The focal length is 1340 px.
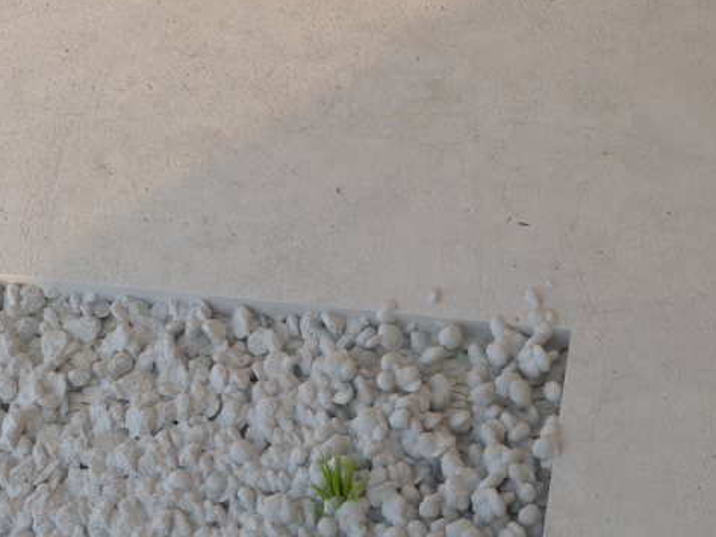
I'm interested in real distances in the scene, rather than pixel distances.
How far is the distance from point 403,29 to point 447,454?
102 centimetres

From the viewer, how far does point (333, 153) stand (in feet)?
8.18

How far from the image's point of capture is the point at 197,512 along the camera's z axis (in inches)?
80.4

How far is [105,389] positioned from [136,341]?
4.6 inches

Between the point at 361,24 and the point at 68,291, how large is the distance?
0.81 metres

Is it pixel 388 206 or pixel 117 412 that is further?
pixel 388 206

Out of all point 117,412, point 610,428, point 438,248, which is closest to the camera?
point 610,428

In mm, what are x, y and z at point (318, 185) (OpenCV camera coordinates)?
(-70, -149, 2443)

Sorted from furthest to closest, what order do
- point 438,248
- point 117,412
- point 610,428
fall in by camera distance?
point 438,248, point 117,412, point 610,428

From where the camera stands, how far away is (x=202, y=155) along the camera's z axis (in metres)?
2.53

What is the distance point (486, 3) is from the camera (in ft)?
8.94

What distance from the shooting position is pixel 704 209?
2.31 m

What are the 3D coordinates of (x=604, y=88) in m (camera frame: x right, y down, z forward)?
(0.47, -0.34, 2.53)

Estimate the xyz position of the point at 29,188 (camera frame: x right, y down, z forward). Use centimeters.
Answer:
(-60, -14, 251)

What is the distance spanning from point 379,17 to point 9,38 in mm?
753

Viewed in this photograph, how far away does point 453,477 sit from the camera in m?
2.00

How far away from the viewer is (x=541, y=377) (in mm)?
2181

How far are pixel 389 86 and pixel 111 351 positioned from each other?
0.75 meters

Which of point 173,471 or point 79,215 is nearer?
point 173,471

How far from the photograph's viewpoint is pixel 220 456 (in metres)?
2.10

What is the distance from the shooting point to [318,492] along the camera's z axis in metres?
1.98

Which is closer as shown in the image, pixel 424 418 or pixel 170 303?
pixel 424 418

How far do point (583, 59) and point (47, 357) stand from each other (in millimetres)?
1147
